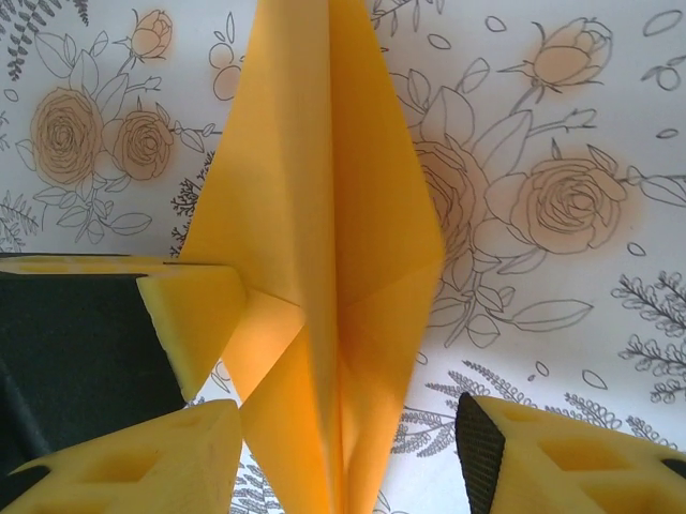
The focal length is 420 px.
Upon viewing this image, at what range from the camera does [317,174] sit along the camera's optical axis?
0.430 ft

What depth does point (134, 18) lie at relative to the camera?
15.5 centimetres

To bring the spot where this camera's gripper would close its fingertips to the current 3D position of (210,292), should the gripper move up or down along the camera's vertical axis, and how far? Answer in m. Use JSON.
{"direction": "up", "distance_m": 0.025}

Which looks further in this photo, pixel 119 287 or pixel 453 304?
pixel 453 304

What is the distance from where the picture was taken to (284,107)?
131 millimetres

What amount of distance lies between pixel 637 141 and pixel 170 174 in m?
0.148

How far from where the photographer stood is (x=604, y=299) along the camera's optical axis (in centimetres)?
11.2

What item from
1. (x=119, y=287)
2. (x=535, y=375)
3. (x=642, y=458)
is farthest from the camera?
(x=535, y=375)

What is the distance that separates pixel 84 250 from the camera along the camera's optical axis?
0.561 feet

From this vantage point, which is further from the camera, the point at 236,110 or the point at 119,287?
the point at 236,110

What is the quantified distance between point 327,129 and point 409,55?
1.29 inches

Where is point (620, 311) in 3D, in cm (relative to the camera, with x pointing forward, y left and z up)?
(11.1, -7.3, -1.5)

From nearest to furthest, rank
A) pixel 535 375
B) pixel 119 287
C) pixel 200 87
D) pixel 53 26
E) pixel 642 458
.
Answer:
pixel 642 458 → pixel 119 287 → pixel 535 375 → pixel 200 87 → pixel 53 26

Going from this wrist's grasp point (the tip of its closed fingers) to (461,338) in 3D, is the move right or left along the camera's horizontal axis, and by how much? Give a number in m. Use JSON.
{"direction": "right", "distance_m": 0.033}

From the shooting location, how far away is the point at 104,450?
0.068m

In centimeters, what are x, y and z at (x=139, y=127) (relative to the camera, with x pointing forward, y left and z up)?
(15.8, 7.8, 4.9)

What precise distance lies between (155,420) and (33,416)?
0.033 meters

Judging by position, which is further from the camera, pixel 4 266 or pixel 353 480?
pixel 353 480

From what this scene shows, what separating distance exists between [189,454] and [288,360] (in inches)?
2.79

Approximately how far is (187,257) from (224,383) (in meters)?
0.049

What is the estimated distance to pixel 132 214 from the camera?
162mm

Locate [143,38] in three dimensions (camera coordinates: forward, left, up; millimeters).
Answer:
(155, 76, 82)

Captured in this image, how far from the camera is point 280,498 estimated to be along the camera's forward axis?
141mm

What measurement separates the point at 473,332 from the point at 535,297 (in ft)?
0.066

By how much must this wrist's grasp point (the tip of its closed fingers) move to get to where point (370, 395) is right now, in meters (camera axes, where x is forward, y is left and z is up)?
(0.040, -0.007, -0.009)

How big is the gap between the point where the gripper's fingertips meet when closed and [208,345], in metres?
0.047

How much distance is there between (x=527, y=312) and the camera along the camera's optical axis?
0.118 m
